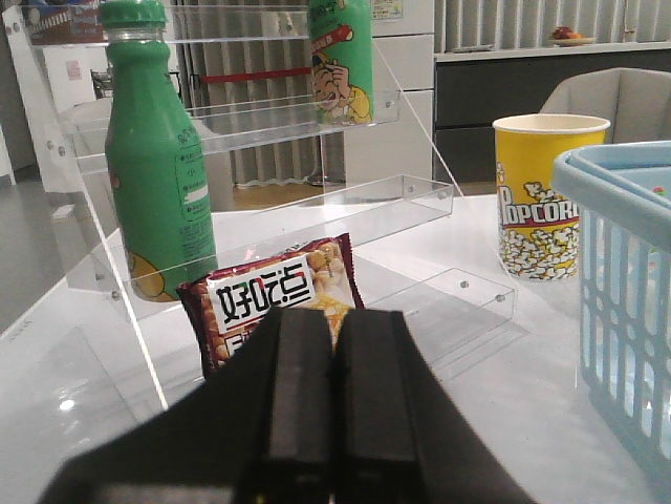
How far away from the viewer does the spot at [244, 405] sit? It's 7.8 cm away.
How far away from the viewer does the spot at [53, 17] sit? It's 42.3 cm away.
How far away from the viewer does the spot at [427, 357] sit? It's 46.9 cm away.
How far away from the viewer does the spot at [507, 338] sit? It's 49.2 cm away.
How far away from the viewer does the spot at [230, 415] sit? It's 7.5 cm away.
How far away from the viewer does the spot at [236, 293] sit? It's 35.3 cm away.
